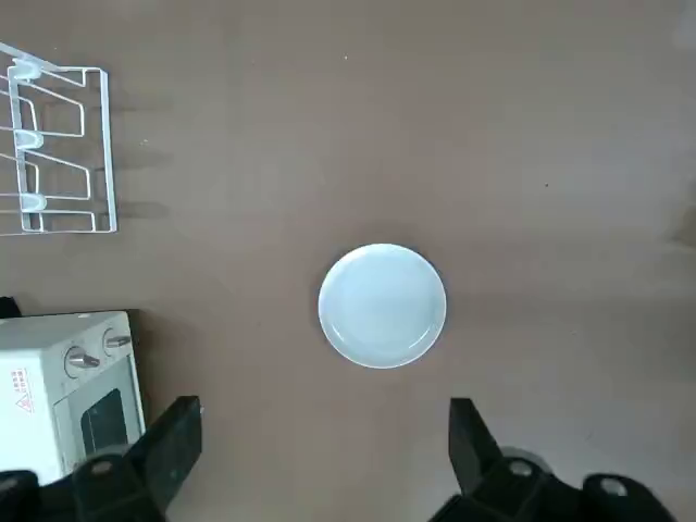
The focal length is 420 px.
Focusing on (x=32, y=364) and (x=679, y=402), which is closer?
(x=32, y=364)

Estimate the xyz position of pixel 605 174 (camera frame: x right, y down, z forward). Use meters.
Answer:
(0.362, -0.131, 0.594)

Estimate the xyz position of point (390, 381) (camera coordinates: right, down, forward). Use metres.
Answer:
(0.063, 0.174, 0.644)

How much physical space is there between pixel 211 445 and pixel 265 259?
1.028 ft

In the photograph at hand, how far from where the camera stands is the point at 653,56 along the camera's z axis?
0.570 m

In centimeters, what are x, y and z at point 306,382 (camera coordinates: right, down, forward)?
(-6.7, 17.7, 64.8)

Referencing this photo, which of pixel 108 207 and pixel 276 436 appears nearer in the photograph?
pixel 108 207

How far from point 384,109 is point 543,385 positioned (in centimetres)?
47.4

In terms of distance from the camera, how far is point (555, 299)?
0.621 meters

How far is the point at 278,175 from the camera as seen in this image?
60.5 centimetres

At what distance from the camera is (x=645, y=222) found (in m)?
0.602

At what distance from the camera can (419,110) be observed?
58.8 cm

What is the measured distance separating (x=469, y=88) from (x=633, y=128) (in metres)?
0.237

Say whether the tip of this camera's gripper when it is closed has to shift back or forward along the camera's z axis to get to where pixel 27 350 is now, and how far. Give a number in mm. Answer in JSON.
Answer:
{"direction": "forward", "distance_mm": 286}

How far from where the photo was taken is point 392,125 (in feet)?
1.940

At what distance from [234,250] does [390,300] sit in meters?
0.242

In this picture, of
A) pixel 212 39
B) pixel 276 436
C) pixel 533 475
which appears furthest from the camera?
pixel 276 436

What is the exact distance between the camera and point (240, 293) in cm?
63.0

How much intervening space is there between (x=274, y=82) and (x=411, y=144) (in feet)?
0.690

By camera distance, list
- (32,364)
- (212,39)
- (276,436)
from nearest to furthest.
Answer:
1. (32,364)
2. (212,39)
3. (276,436)

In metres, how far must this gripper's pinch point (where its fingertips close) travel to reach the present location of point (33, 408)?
0.450

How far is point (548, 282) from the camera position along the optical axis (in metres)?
0.618

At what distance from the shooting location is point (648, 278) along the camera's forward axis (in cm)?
61.3

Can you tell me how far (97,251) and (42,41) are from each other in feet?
0.982

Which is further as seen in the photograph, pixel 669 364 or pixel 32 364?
pixel 669 364

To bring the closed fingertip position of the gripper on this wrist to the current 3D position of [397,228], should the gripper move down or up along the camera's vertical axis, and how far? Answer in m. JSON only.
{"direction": "up", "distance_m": 0.106}

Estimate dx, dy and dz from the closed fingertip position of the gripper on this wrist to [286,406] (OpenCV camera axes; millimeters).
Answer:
(-90, 166, 498)
